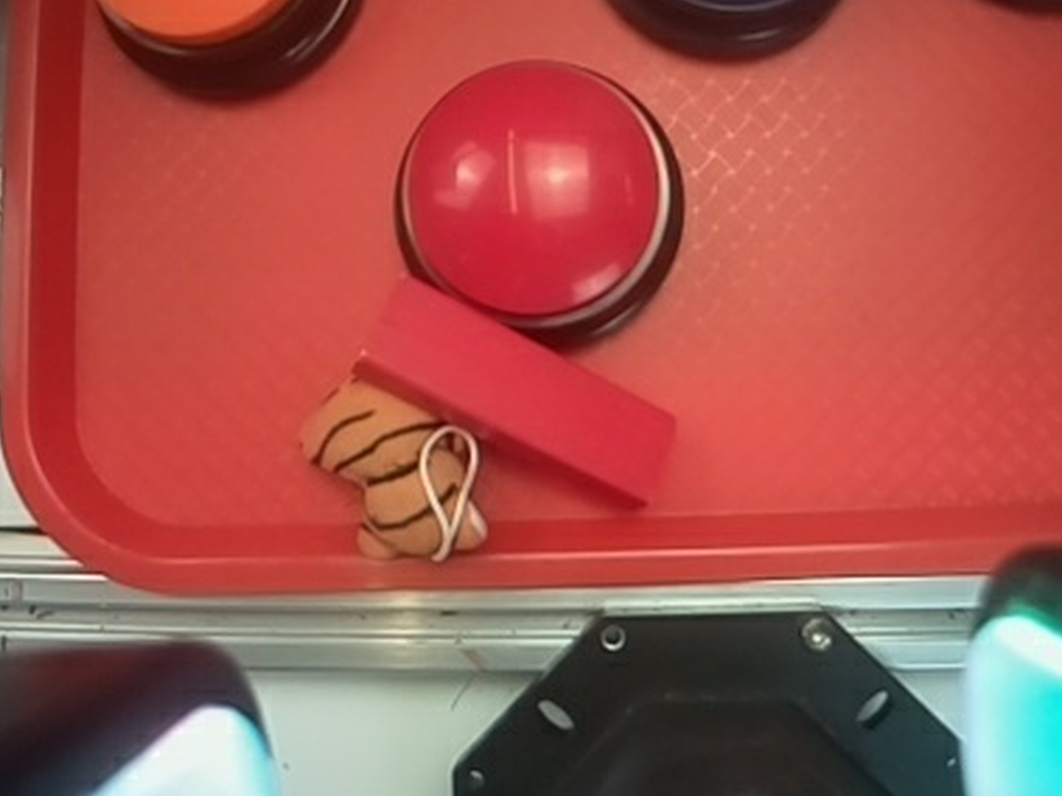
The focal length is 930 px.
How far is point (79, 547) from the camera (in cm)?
27.1
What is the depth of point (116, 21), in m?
0.27
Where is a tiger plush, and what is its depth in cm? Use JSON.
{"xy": [396, 472], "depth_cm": 25.9}
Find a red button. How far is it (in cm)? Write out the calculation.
Location: (533, 189)
Opposite edges: (414, 130), (667, 256)
Size in pixels = √((667 − 414)² + (256 − 130)²) = 283 px
Physical size ≈ 8.1 cm
Depth = focal length × physical size / size in pixels = 930 × 8.1 / 283 = 26.6 cm
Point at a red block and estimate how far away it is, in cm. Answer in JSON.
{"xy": [516, 396], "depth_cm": 26.1}
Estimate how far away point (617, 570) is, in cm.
27.7
